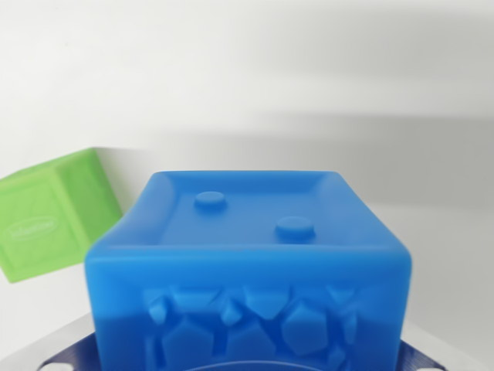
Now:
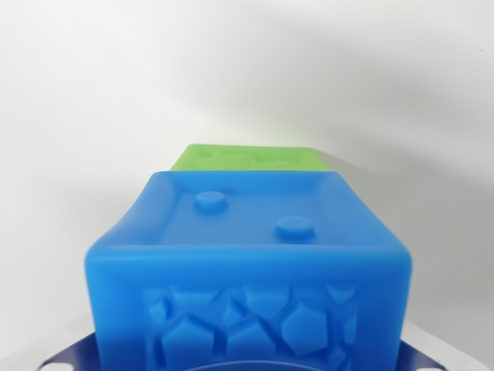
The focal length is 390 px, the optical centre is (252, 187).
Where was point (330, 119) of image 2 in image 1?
[90, 125]
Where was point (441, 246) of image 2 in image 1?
hidden
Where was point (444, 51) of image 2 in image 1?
[134, 60]
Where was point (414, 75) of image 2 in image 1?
[125, 80]
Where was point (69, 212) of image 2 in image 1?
out of view
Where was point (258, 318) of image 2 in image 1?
moved
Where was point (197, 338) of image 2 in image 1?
moved
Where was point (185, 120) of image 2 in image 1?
[6, 157]
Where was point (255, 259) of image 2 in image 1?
moved
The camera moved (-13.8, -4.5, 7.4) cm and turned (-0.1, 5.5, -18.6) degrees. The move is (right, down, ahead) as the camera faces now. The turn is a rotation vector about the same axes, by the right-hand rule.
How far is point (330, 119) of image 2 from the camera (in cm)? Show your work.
Same point in image 1: (90, 125)
Lens distortion: small
Without the rotation = (90, 125) rotated by (0.1, -5.5, 18.6) degrees = (75, 65)
Shift in x = 75 - 330 = -255 px
Pixels from centre = 75 - 252 = -177 px
Depth = (focal length * move right - pixels from centre * move ahead) / shift = (390 * (-13.8) - (-177) * 7.4) / (-255) = (-5382 - (-1309.8)) / (-255) = -4072.2 / (-255) = 16.0 cm
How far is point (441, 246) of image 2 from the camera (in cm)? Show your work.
Same point in image 1: hidden, so can't triangulate
Estimated depth: about 17.6 cm
